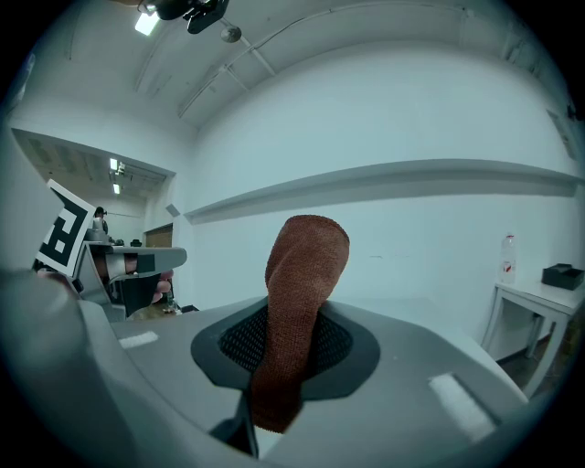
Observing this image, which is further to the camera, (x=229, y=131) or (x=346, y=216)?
(x=229, y=131)

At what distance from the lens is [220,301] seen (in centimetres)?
127.8

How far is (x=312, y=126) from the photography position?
0.78m

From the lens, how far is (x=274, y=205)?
1052 millimetres

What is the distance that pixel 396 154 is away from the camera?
54.5cm

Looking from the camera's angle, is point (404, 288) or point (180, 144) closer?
point (404, 288)

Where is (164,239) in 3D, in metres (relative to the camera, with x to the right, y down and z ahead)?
(-2.753, 0.216, 2.359)

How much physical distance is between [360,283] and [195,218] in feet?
6.69

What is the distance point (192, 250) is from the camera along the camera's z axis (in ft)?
5.41

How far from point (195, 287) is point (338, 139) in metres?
2.24

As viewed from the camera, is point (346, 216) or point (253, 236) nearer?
point (346, 216)

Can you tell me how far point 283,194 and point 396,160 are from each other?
75.2cm

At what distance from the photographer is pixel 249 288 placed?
108.9 centimetres

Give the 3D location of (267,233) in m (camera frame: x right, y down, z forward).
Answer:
(-0.192, 0.027, 1.056)

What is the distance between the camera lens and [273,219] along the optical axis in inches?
40.99

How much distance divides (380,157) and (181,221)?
2225 mm

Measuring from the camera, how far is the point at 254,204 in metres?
1.15

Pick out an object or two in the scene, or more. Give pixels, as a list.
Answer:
- bottle [508, 251]
- cloth [302, 302]
